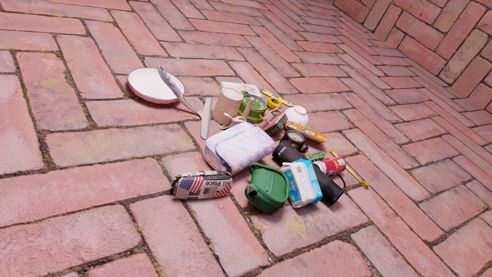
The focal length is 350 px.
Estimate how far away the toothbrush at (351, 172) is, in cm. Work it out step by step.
Edge pixels: (330, 150), (367, 187)
Actual size across the line of sight ~ 18.8 cm
Size in the image = sqrt((367 - 330)**2 + (187 - 150)**2) = 52 px
Depth = focal length * actual size / size in the image = 350 * 18.8 / 52 = 126.5 cm
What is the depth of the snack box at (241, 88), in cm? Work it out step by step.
Edge pixels: (220, 82), (260, 92)
Actual size across the line of sight ~ 16.4 cm
Size in the image = sqrt((260 - 220)**2 + (92 - 82)**2) = 41 px
Depth = focal length * actual size / size in the image = 350 * 16.4 / 41 = 140.0 cm
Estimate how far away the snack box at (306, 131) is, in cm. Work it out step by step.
Edge pixels: (285, 123), (327, 140)
Actual size across the line of sight ~ 16.4 cm
Size in the image = sqrt((327 - 285)**2 + (140 - 123)**2) = 45 px
Depth = focal length * actual size / size in the image = 350 * 16.4 / 45 = 127.6 cm
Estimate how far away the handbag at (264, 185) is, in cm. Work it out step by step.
Edge pixels: (266, 165), (266, 213)
Actual size across the line of sight ~ 13.1 cm
Size in the image = 213 - 165 = 48 px
Depth = focal length * actual size / size in the image = 350 * 13.1 / 48 = 95.5 cm
